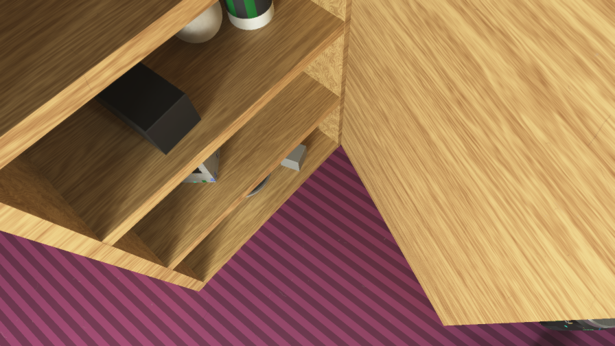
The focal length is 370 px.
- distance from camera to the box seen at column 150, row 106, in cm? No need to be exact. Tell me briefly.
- 31 centimetres.
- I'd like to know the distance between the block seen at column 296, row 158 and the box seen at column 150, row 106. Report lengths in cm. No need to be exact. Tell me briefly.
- Approximately 31 centimetres.
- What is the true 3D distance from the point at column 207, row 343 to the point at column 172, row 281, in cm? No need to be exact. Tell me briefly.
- roughly 14 centimetres
